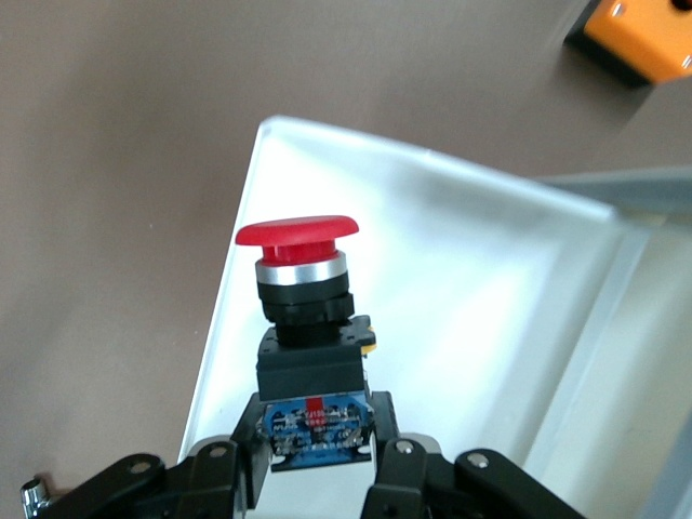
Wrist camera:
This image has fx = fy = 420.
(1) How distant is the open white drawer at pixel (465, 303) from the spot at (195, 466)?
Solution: 22.7 centimeters
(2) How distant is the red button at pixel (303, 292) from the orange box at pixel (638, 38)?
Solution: 32.0 centimeters
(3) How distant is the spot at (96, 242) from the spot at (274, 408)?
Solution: 34.0 centimeters
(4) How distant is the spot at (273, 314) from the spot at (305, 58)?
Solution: 29.2 centimeters
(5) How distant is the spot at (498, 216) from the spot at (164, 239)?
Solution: 29.3 centimeters
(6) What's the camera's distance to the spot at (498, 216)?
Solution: 28.3 centimeters
